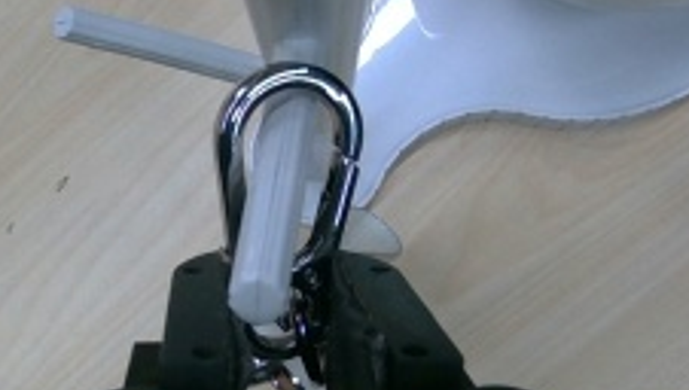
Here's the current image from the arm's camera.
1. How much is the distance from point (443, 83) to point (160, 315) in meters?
Approx. 0.161 m
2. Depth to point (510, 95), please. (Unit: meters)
Approx. 0.295 m
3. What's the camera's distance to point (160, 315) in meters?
Approx. 0.294 m
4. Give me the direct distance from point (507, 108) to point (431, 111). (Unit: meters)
Approx. 0.031 m
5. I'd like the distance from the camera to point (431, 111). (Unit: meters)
Approx. 0.294 m
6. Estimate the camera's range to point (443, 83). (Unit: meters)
Approx. 0.296 m
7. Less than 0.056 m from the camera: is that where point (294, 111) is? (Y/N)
N
